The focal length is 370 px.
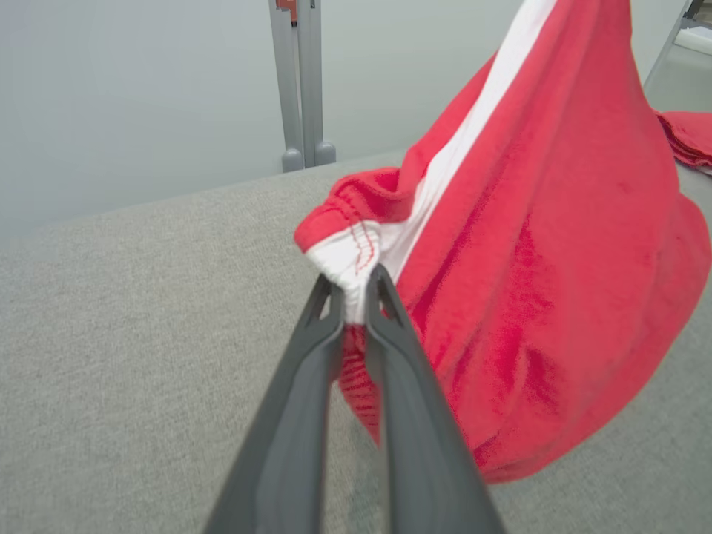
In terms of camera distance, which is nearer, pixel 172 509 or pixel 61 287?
pixel 172 509

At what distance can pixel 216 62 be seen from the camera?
537mm

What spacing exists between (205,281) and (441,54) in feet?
2.144

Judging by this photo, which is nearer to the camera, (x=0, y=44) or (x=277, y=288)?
(x=277, y=288)

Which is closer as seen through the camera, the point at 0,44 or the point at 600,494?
the point at 600,494

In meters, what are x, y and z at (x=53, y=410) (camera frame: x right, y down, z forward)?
(-0.180, 0.086, 0.205)

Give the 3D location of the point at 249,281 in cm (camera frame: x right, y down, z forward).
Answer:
(-8.2, 1.1, 27.4)

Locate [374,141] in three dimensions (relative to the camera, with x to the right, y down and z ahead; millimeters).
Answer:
(39, -268, 759)

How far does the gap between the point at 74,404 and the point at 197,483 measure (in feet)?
0.311

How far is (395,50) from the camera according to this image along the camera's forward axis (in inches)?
25.21

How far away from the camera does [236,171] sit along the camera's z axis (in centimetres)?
67.6

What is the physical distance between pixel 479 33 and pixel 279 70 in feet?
1.313

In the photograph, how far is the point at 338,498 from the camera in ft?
0.601

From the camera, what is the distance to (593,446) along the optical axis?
0.208 metres

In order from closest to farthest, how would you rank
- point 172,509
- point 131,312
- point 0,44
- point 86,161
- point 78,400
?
point 172,509, point 78,400, point 131,312, point 0,44, point 86,161

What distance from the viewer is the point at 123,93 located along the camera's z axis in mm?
512

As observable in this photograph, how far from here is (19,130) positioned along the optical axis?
48.4cm

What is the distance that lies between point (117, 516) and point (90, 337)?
0.119 meters

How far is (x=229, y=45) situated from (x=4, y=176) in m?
0.403

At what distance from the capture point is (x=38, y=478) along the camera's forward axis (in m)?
0.181

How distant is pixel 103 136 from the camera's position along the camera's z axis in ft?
1.768

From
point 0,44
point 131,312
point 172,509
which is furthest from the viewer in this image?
point 0,44

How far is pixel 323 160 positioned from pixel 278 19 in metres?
0.264
